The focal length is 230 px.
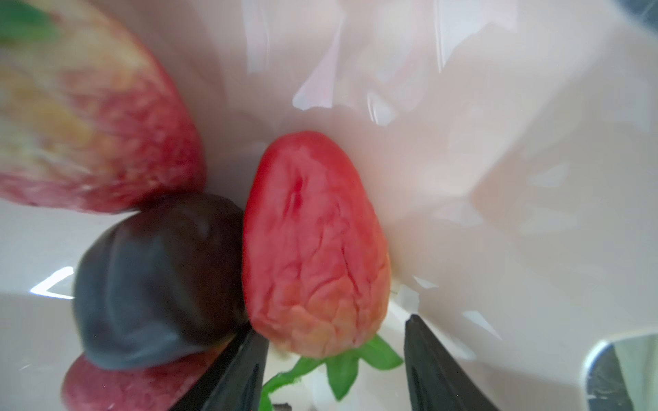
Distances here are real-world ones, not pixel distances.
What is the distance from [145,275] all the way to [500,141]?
105mm

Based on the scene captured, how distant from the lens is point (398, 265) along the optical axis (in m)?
0.102

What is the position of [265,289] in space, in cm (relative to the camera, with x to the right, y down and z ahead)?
(-2.1, 2.6, 7.1)

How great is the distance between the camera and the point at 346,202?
0.071m

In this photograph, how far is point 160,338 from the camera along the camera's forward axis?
0.219ft

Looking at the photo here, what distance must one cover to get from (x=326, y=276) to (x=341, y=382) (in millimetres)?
80

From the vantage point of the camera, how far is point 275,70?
0.075 m

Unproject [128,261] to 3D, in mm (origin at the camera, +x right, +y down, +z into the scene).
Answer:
(-59, 17, 66)

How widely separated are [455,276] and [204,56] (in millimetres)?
112

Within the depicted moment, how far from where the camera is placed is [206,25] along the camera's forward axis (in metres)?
0.066

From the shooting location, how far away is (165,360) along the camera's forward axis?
7.2 cm

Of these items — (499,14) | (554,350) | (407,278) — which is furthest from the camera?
(407,278)

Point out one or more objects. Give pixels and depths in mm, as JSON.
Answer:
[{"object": "red strawberry", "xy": [313, 245], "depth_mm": 70}, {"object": "glossy peach-pink dish", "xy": [516, 170], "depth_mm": 63}, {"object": "blurred mottled red fruit", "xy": [93, 117], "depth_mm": 51}]

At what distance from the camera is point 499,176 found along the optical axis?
6.7 centimetres

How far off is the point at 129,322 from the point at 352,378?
99mm

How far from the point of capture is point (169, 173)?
7.2 centimetres

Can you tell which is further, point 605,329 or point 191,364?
point 191,364

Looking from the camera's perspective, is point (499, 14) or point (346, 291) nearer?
point (499, 14)
